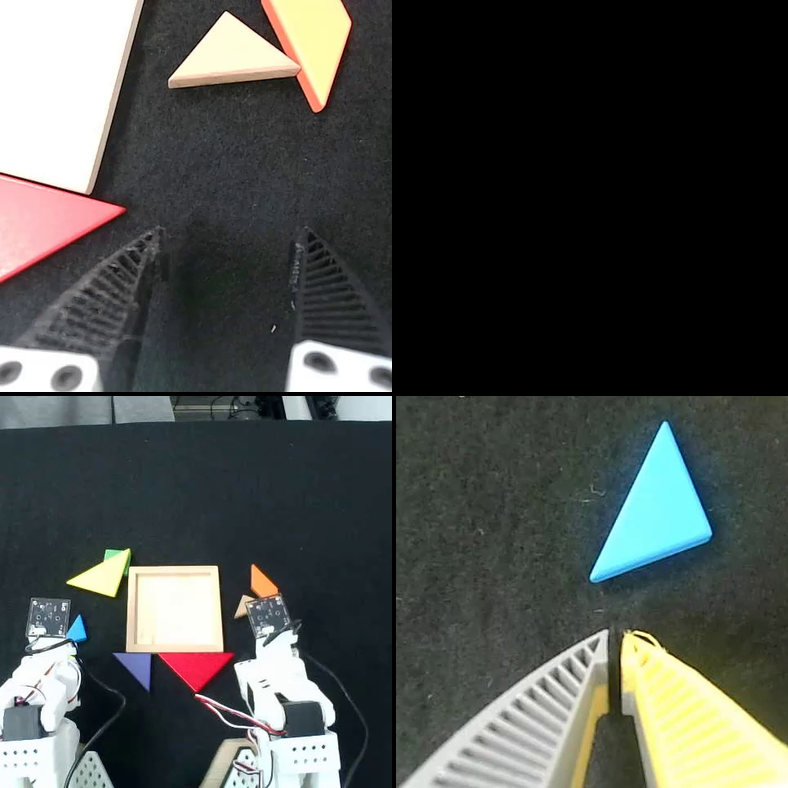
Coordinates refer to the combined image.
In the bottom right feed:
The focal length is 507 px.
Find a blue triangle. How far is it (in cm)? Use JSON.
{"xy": [655, 512], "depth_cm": 13.2}
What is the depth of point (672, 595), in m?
0.136
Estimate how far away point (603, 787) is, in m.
0.132
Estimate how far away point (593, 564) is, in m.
0.138
